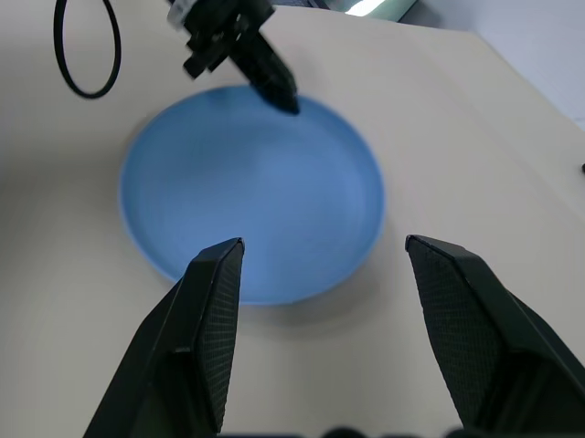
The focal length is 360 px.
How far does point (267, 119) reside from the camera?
0.32m

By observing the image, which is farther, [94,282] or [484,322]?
[94,282]

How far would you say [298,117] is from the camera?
0.32 metres

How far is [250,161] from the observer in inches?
11.89

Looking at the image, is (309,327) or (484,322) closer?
(484,322)

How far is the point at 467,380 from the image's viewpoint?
71 millimetres

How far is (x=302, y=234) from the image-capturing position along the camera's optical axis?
0.27 metres

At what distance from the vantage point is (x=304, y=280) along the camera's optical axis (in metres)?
0.24

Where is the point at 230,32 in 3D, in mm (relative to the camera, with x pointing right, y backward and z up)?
(-42, -261, 136)

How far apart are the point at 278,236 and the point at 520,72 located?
23.21 inches

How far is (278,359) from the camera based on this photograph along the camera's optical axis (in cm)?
22.1

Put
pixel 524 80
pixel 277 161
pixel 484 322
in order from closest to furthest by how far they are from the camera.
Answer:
pixel 484 322, pixel 277 161, pixel 524 80

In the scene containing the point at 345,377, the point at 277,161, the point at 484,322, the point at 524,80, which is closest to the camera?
the point at 484,322

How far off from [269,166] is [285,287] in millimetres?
112

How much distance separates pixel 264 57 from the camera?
28.7 centimetres

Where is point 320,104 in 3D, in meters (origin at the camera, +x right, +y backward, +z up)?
(0.029, -0.323, 0.103)

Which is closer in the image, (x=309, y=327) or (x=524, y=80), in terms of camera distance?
(x=309, y=327)

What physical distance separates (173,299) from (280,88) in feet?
0.88

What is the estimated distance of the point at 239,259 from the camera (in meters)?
0.10

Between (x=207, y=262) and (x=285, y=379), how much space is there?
0.16m

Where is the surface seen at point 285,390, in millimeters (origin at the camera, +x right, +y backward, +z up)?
(-1, -211, -101)

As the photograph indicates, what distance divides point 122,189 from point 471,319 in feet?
0.76

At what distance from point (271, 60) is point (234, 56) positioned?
0.03 metres
